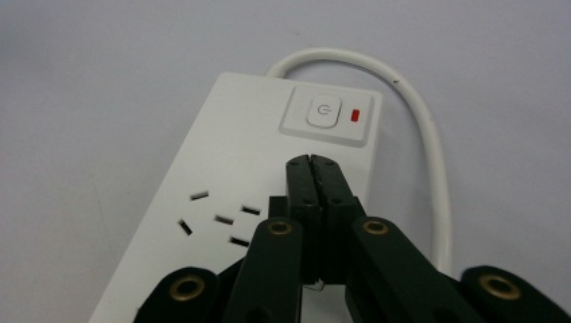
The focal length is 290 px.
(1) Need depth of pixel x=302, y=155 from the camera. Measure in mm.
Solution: 122 millimetres
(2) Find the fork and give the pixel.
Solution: Fork not found
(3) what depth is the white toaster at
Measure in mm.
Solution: Can't see any white toaster
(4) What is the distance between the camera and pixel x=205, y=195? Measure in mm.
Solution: 120 millimetres
